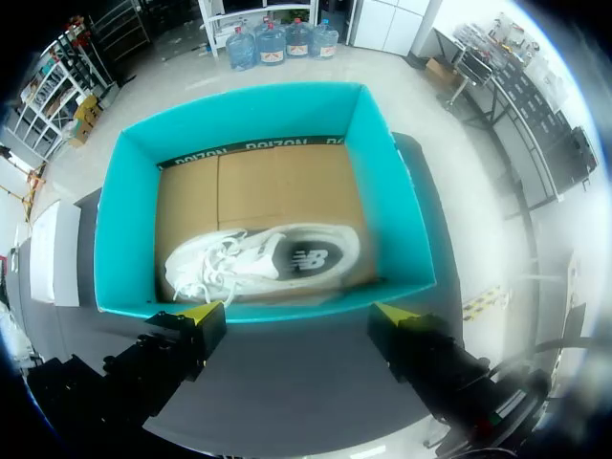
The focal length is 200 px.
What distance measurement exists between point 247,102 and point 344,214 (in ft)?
0.781

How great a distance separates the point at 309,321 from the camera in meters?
0.301

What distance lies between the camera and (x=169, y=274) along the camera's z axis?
29.1 cm

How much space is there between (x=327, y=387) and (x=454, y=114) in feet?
8.640

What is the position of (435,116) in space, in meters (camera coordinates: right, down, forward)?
(1.363, -1.163, 1.436)

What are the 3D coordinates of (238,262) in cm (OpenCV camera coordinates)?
(-8.9, 4.4, 28.2)

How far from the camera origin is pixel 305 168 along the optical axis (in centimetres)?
35.3

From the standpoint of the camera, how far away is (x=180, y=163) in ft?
1.145

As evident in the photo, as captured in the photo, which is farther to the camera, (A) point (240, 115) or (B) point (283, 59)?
(B) point (283, 59)

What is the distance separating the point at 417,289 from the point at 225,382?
13.48 inches

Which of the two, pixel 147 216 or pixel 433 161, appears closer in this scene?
pixel 147 216

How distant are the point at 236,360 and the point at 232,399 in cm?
9.2

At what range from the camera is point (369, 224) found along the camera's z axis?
318 mm

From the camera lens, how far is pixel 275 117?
285 mm

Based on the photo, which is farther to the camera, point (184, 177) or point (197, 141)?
point (184, 177)

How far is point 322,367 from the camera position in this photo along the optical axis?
28.3cm

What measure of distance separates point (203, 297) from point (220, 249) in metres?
0.083

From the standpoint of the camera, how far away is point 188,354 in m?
0.063

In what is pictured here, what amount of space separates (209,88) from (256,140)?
1828mm

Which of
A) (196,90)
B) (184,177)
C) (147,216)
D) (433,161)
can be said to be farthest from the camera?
(196,90)

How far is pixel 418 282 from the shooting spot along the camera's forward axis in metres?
0.192

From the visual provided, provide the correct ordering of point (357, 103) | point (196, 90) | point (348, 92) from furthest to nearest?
point (196, 90), point (357, 103), point (348, 92)

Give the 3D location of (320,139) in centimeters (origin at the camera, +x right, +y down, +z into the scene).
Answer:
(4.0, -17.5, 35.3)
